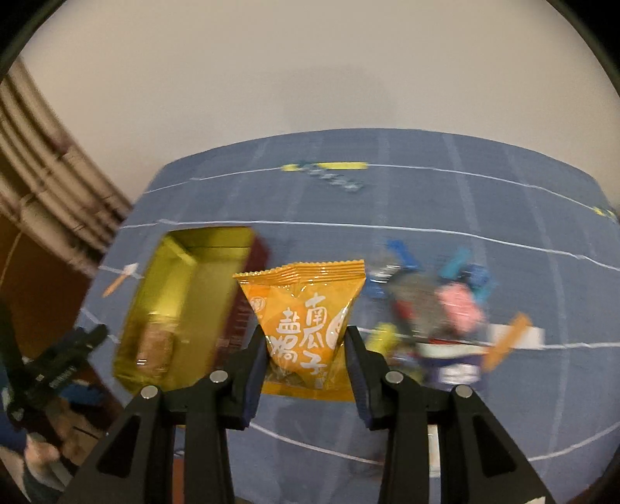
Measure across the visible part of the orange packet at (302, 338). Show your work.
True span ≈ 6.2 cm
Edge pixels: (299, 262), (304, 388)
Span in the image = √((304 - 299)² + (388 - 262)²) = 126 px
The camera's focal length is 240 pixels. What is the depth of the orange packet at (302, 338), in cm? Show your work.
Depth = focal length × true span / span in the image = 240 × 6.2 / 126 = 11.8 cm
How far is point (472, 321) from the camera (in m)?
0.175
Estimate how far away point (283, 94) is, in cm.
37.4
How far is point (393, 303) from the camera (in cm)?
20.8
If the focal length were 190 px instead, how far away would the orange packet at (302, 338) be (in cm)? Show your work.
Depth = focal length × true span / span in the image = 190 × 6.2 / 126 = 9.3 cm
